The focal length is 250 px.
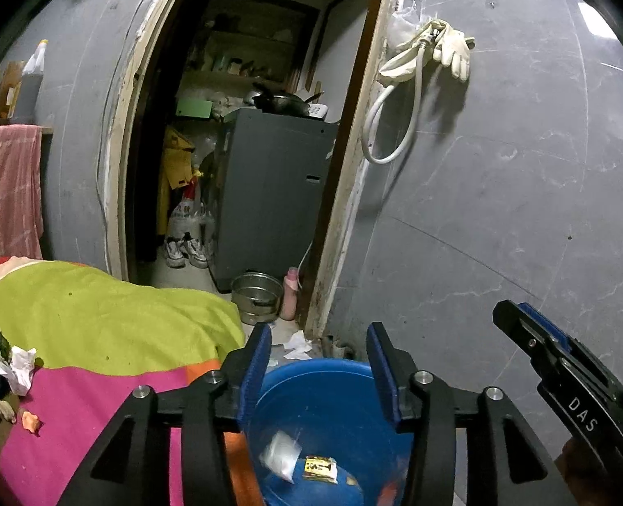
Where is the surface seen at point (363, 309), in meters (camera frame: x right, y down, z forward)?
(0.188, 0.206, 0.893)

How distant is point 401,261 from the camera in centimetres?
73.5

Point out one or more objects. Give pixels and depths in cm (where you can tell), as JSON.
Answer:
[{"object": "small yellow-labelled packet", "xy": [320, 467], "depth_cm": 35.5}, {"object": "grey cabinet", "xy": [274, 193], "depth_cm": 107.0}, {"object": "white paper wrapper", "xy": [280, 456]}, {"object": "blue basin", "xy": [315, 364], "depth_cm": 34.0}, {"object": "metal pot", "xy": [256, 296], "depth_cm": 104.0}, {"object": "hose", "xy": [418, 90], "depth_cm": 55.9}]

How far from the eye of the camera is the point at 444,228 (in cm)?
59.3

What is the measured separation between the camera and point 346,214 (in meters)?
0.814

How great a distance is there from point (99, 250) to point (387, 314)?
91.0 centimetres

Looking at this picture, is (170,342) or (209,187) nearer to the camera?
(170,342)

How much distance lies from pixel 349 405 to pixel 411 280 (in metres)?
0.445

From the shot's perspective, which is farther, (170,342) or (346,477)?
(346,477)

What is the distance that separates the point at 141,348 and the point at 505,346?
62.7 cm

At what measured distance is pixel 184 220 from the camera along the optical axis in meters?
1.390

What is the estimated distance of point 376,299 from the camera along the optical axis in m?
0.830

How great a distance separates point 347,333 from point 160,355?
2.926 ft

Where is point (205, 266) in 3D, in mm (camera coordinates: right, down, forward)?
(-603, 72, 1342)

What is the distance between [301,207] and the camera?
3.772 ft

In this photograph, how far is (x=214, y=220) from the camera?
1.149m

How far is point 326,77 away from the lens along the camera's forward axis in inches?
51.49

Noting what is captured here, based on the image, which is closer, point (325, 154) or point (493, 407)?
point (493, 407)
